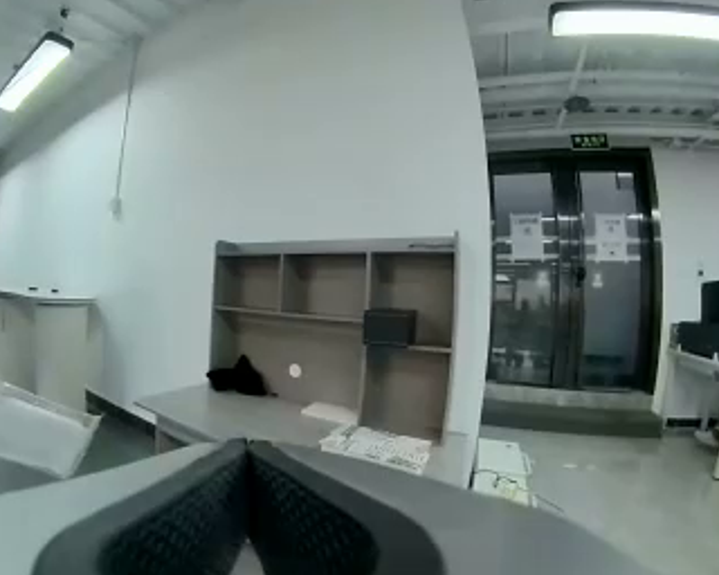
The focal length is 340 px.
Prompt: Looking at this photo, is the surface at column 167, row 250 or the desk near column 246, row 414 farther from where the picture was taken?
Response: surface at column 167, row 250

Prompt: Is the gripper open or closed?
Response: Its fingertips appear closed.

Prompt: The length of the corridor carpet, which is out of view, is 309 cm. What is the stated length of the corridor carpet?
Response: The stated length of the corridor carpet is 309 cm.

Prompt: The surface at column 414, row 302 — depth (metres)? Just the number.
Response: 1.18

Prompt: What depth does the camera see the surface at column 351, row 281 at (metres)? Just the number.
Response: 1.24

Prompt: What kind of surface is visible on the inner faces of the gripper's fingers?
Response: The inner faces have a dark, textured surface with a fine repeating pattern.

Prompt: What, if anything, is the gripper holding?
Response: Nothing.

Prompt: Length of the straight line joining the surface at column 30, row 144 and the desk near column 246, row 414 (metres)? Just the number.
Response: 3.91

